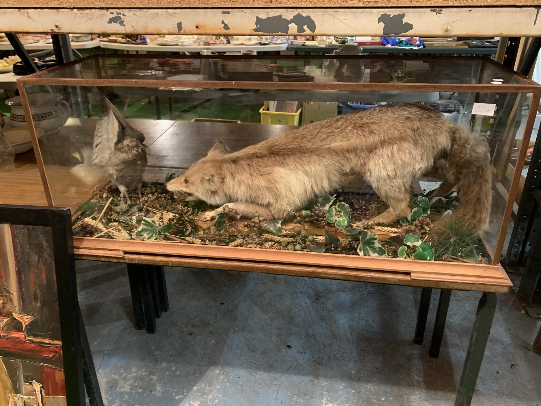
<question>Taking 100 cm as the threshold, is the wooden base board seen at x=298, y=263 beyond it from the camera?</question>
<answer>Yes.</answer>
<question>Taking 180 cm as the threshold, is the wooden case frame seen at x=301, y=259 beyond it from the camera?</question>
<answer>No.</answer>
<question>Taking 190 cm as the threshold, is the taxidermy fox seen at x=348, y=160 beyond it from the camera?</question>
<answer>No.</answer>
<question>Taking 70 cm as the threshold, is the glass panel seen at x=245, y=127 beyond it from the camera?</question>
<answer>Yes.</answer>
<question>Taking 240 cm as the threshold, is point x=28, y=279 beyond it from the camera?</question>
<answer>No.</answer>
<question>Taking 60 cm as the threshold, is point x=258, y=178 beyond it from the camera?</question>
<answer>Yes.</answer>
